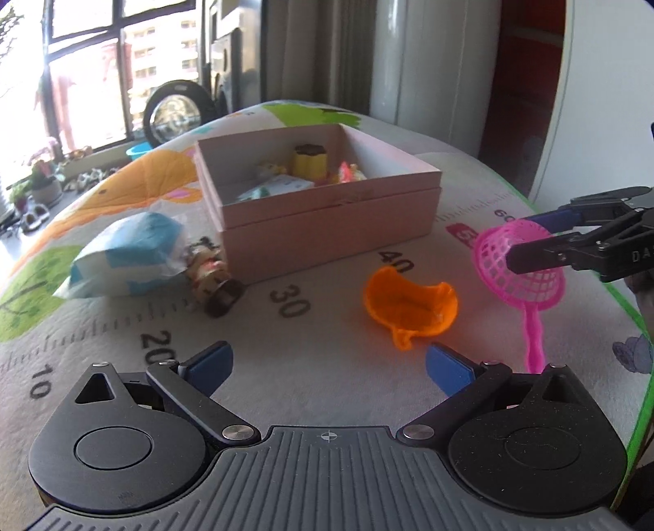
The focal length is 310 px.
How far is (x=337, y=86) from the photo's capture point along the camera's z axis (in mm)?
750

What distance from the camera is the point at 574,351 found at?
7.13 inches

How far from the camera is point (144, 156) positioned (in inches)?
16.28

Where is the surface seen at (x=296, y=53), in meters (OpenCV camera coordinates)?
(-0.092, -0.611, 0.703)

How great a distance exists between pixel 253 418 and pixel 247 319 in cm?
7.4

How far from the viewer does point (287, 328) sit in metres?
0.20

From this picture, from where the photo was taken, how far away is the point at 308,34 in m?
0.67

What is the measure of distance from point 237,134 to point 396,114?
49.5 centimetres

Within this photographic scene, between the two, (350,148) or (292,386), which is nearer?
(292,386)

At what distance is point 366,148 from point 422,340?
24.7 centimetres

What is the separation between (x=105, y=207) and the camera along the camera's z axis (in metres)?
0.32

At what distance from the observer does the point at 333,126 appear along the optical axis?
381 mm

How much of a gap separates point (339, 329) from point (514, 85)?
102.5cm

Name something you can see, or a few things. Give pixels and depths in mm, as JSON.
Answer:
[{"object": "small figurine", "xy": [213, 278], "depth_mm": 195}, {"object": "open pink cardboard box", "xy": [327, 213], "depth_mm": 225}, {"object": "blue-and-white tissue pack", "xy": [123, 253], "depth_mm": 183}, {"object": "printed ruler mat", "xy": [286, 355], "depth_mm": 182}, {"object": "orange toy scoop", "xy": [409, 306], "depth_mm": 209}, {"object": "strainer", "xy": [498, 279], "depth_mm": 180}]

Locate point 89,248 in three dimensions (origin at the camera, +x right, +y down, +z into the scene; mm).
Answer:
(-190, -17, 187)

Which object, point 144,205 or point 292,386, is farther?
point 144,205

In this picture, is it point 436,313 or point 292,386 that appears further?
point 436,313

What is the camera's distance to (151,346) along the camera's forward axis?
0.17 m
